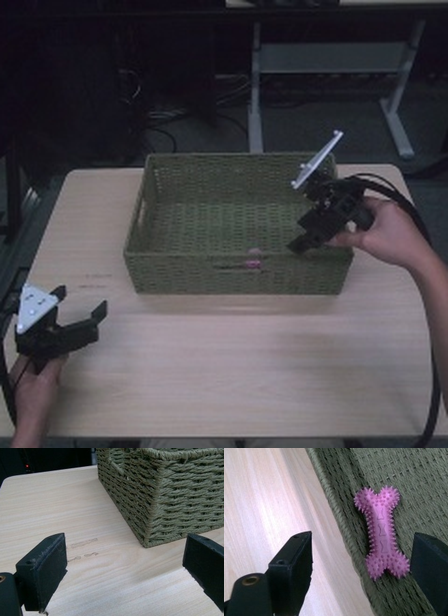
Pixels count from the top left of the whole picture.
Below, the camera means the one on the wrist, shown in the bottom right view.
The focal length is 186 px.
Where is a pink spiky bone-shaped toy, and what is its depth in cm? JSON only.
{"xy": [381, 532], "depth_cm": 22.6}
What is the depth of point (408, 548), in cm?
24.8
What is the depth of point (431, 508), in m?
0.255
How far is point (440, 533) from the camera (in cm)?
24.8
